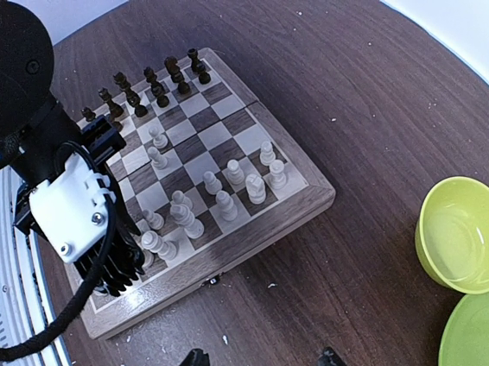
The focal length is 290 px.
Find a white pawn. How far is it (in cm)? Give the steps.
Pixel: (184, 217)
Edge pixels: (173, 204), (200, 236)
Size in pixels = √((200 - 173)² + (236 - 204)²) = 42 px
True size ≈ 3.9 cm
Distance from the camera = focal length · true size / size in pixels = 290 · 3.9 / 42 = 26.9 cm
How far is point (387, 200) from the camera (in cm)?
29.2
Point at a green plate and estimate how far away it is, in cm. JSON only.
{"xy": [483, 357], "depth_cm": 21.0}
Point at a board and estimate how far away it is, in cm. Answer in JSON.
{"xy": [216, 124], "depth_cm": 32.0}
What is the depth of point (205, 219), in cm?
27.8
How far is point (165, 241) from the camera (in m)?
0.264
